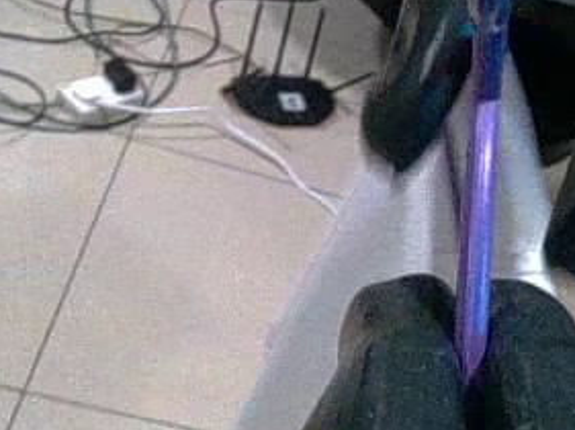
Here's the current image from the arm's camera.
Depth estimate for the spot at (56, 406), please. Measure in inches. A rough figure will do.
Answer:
Its depth is about 41 inches.
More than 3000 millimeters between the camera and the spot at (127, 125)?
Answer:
Nope
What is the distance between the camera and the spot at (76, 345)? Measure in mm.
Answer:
About 1109 millimeters.
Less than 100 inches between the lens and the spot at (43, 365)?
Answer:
Yep
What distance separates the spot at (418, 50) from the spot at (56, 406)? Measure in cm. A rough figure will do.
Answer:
It comes to 99 centimeters.
